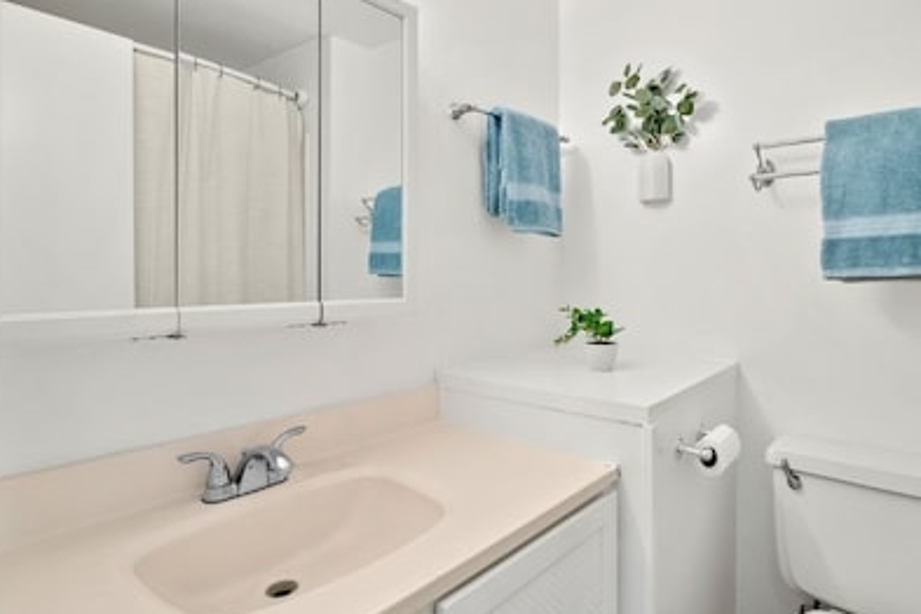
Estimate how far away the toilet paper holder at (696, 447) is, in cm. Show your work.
Endpoints: (674, 449), (716, 449)
Real span ≈ 9.5 cm
Span in pixels = 716 - 674 = 42 px
Focal length ≈ 530 px
Distance = focal length · real span / span in pixels = 530 · 9.5 / 42 = 119.9 cm
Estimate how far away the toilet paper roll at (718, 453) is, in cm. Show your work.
Endpoints: (718, 425), (718, 475)
Real span ≈ 11.3 cm
Span in pixels = 475 - 425 = 50 px
Distance = focal length · real span / span in pixels = 530 · 11.3 / 50 = 119.8 cm
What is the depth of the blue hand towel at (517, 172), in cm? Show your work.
Endpoints: (520, 111), (520, 232)
Real span ≈ 36.5 cm
Span in pixels = 232 - 111 = 121 px
Distance = focal length · real span / span in pixels = 530 · 36.5 / 121 = 159.9 cm
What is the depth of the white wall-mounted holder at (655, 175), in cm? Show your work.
Endpoints: (655, 150), (655, 206)
Real span ≈ 18.0 cm
Span in pixels = 206 - 150 = 56 px
Distance = focal length · real span / span in pixels = 530 · 18.0 / 56 = 170.4 cm
